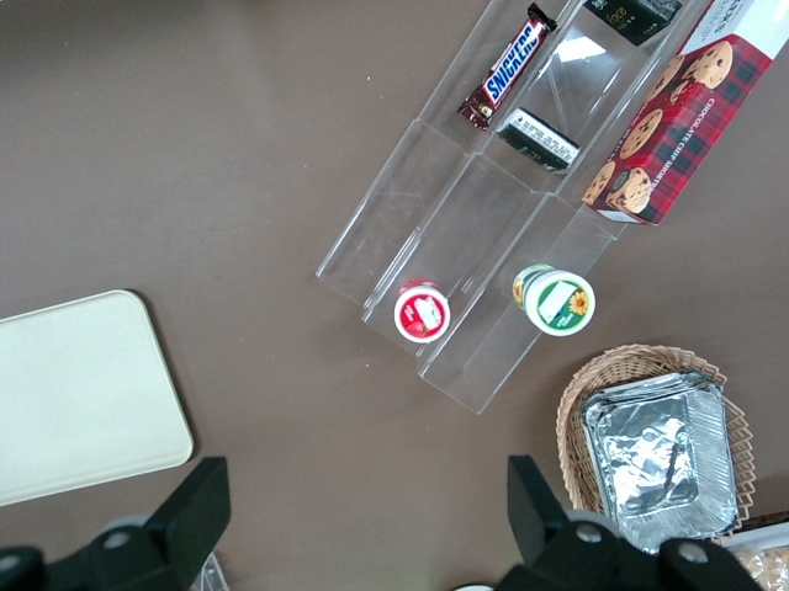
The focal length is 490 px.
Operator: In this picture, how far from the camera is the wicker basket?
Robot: The depth of the wicker basket is 61.9 cm.
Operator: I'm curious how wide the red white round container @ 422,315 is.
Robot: The true width of the red white round container @ 422,315 is 4.6 cm.
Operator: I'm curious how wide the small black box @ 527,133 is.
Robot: The physical width of the small black box @ 527,133 comes out to 3.6 cm.
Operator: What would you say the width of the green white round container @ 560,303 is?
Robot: Width-wise, the green white round container @ 560,303 comes in at 5.2 cm.
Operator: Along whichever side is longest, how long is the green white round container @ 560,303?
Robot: The maximum extent of the green white round container @ 560,303 is roughly 7.3 cm.
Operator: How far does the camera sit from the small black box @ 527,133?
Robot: In camera coordinates, the small black box @ 527,133 has a depth of 45.9 cm.
